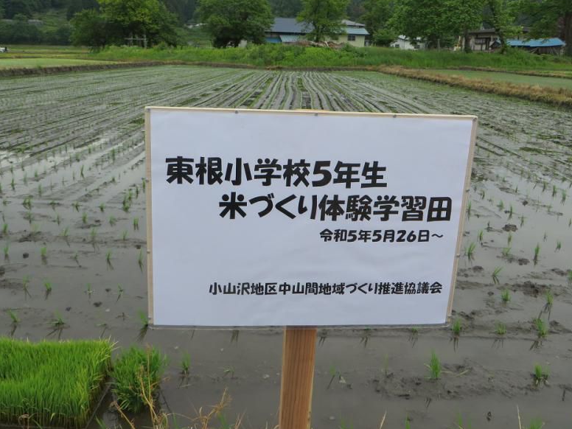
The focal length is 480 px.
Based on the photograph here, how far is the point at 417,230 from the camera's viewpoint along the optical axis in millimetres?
1818

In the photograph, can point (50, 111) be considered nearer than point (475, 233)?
No

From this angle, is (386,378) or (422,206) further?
(386,378)

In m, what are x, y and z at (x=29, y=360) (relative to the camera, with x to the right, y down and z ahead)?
(-1.47, 0.83, 2.71)

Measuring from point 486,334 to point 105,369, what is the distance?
8.67 feet

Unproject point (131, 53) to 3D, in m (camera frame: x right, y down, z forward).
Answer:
(-14.90, -15.54, 45.01)

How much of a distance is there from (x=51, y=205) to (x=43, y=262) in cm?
171

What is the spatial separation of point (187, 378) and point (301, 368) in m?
1.35

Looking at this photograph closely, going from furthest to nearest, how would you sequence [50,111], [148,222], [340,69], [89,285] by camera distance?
[340,69], [50,111], [89,285], [148,222]

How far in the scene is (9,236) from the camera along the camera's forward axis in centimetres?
480

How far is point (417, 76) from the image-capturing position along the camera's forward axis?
1151 inches

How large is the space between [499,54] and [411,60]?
843 centimetres

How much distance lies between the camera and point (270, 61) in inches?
1595

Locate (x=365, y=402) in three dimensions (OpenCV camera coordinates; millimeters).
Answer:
(457, 1082, 2845)

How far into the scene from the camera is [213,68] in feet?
121

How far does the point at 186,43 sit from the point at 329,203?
65.9 m

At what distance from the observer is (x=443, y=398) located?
2.91m

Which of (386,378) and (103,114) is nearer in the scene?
(386,378)

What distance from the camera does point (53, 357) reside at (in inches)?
107

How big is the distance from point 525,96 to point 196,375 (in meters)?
19.4

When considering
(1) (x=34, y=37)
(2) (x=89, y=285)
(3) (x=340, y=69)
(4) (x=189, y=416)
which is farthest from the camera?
(1) (x=34, y=37)

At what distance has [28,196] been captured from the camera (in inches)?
237

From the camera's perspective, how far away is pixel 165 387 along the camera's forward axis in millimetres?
2854
